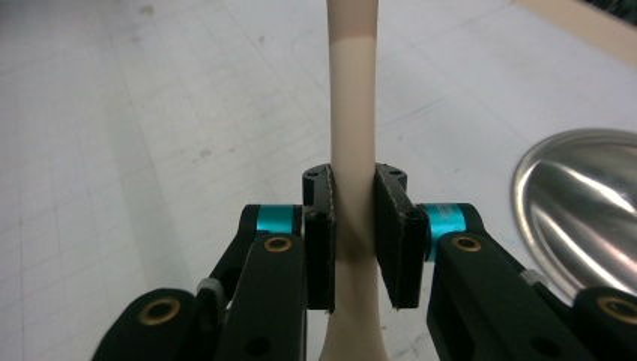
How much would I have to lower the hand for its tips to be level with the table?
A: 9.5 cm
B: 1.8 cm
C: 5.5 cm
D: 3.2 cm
A
